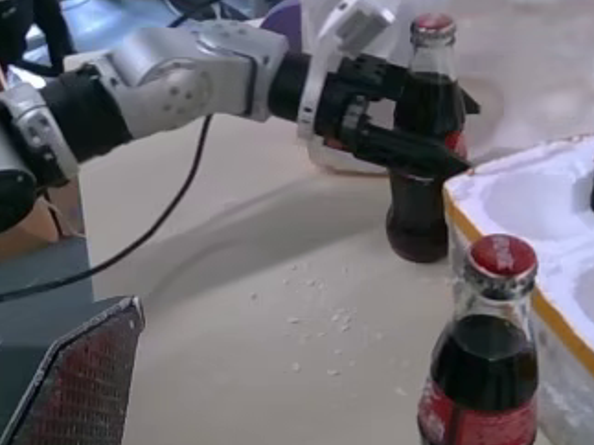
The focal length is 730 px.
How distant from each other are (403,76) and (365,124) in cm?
4.2

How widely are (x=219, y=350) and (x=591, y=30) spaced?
1.133ft

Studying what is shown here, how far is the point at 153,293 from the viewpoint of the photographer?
1.743 ft

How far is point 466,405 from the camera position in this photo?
0.309 m

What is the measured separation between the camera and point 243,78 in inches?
19.10

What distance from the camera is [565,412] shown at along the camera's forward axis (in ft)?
1.246

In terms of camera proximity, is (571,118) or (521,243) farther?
(571,118)

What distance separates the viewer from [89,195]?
2.080 ft

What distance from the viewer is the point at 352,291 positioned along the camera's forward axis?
521 millimetres

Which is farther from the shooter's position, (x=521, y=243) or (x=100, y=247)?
(x=100, y=247)

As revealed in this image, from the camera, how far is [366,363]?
469 mm

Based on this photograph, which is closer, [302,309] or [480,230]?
[480,230]

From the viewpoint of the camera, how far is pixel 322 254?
0.554 metres

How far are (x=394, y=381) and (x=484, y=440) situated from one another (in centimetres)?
14.1

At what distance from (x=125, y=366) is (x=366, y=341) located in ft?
1.310

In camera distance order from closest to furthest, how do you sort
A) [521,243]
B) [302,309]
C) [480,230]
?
[521,243]
[480,230]
[302,309]

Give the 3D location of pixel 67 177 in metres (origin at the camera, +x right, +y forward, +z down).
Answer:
(-0.149, 0.471, -0.029)

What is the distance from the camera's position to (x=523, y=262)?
0.953 feet

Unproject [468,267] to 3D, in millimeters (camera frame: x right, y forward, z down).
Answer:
(70, 296, 19)

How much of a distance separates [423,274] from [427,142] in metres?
0.101

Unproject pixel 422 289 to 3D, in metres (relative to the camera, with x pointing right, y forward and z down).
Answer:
(0.089, 0.518, 0.048)

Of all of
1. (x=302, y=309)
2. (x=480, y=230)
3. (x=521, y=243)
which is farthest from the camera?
(x=302, y=309)

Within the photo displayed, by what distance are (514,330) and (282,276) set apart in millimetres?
258
